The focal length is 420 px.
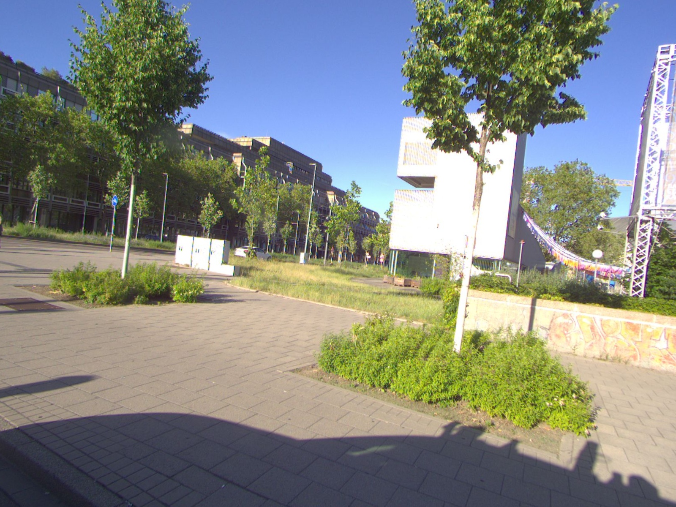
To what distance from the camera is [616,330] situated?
7.44 m

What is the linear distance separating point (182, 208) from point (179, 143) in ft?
217

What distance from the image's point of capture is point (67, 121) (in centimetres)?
5500

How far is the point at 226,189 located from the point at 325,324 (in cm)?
7556

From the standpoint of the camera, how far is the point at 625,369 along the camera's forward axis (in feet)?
22.6

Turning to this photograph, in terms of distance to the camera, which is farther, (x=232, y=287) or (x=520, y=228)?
(x=520, y=228)

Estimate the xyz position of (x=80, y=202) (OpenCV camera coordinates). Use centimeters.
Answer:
(-4024, -765, 6679)

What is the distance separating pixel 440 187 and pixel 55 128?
194 ft

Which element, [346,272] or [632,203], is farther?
[346,272]

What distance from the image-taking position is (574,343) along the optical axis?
25.4 ft

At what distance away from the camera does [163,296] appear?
351 inches

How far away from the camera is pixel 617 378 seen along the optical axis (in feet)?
20.1

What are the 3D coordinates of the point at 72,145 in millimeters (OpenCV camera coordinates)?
(-34065, -13310, 55007)

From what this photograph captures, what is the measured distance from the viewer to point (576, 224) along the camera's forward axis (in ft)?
214

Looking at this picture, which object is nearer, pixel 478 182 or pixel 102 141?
pixel 478 182

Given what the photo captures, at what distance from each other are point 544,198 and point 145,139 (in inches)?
2797

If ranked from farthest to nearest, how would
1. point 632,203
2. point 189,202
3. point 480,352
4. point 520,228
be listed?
1. point 189,202
2. point 520,228
3. point 632,203
4. point 480,352

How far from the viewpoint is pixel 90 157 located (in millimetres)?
66297

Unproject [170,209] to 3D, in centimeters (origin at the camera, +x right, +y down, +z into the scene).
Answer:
(-2753, -694, 6985)

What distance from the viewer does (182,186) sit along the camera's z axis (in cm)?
6853

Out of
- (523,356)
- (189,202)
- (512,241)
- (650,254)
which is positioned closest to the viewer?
(523,356)

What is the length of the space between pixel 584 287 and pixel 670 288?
2482mm

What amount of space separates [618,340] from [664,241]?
9072 mm
